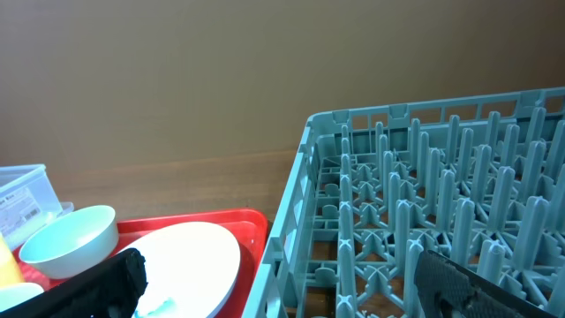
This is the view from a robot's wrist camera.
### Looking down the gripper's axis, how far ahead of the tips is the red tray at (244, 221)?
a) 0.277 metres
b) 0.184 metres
a)

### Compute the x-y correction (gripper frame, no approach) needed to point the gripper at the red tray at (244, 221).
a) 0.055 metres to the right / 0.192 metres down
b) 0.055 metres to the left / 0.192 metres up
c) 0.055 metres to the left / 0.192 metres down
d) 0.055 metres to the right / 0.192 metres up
c)

